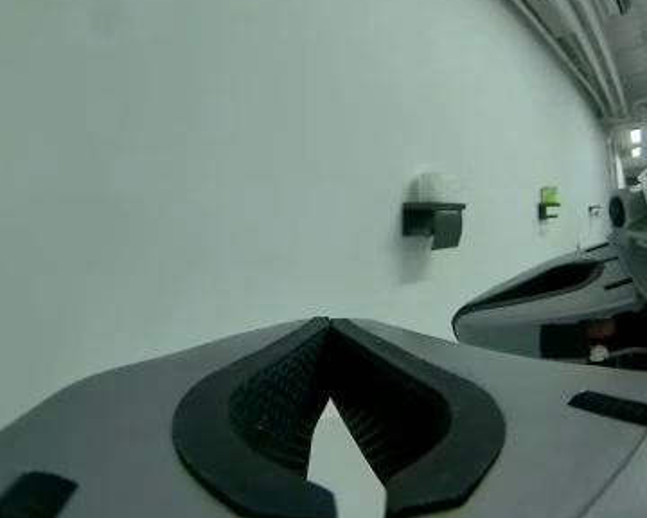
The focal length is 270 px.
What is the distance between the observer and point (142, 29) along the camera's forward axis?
1.133ft

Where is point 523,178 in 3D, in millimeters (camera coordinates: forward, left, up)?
(1169, -1035, 355)

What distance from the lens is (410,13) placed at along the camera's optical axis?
0.66 meters

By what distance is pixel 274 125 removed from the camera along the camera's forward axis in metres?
0.53

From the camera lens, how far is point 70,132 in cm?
33.9

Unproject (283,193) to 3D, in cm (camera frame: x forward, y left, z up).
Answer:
(56.5, 8.7, 13.8)

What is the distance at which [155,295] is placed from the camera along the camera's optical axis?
0.47m

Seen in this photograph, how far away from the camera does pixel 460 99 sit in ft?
2.73

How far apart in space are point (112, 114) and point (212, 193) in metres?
0.24

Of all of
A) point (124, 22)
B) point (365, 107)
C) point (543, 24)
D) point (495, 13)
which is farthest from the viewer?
point (543, 24)

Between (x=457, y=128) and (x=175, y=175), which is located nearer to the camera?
(x=175, y=175)

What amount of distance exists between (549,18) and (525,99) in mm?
1125

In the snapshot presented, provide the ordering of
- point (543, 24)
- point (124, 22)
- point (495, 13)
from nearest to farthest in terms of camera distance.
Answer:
point (124, 22), point (495, 13), point (543, 24)

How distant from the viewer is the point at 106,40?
12.56 inches

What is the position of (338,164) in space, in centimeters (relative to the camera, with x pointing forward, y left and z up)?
(62.2, -3.7, 22.4)

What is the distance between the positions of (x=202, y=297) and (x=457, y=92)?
105.0cm

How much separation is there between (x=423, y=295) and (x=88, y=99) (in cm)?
97.4

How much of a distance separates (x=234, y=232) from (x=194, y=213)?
0.09 meters

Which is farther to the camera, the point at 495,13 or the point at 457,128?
the point at 495,13

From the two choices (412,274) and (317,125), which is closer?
(317,125)

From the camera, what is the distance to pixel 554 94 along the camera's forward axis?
4.775 feet

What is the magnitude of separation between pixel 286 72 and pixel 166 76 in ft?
0.87

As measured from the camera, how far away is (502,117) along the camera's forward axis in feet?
3.31
